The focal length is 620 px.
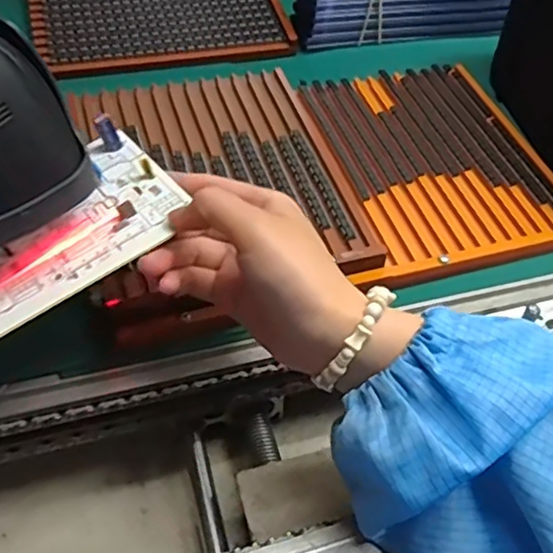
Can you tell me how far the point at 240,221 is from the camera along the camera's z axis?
0.993 ft

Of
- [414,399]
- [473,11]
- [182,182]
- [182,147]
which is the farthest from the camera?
[473,11]

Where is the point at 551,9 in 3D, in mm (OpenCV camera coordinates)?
(222, -215, 499)

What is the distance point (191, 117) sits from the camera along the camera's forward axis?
0.519 m

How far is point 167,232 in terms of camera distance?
1.084 feet

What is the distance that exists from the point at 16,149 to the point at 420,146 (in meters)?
0.347

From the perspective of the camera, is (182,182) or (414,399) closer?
(414,399)

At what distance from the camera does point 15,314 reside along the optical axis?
31.5 cm

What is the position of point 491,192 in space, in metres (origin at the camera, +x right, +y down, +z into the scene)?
(0.174, -0.068, 0.496)

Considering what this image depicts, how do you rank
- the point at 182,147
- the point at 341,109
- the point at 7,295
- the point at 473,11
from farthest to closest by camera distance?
the point at 473,11 > the point at 341,109 > the point at 182,147 > the point at 7,295

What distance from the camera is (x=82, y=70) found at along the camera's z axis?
1.898 ft

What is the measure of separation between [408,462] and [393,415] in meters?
0.022

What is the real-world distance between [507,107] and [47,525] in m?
0.531

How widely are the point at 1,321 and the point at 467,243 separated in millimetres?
315

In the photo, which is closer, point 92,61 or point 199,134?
point 199,134

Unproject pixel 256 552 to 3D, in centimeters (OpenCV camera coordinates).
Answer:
(-1.0, 14.6, 32.7)

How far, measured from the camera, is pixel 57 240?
0.348 meters

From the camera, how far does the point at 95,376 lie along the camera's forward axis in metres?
0.390

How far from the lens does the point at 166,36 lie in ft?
2.050

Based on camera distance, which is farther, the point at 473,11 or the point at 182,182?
the point at 473,11

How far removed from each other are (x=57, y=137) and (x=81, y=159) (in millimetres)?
17

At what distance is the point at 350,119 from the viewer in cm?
54.9

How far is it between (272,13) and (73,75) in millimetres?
213
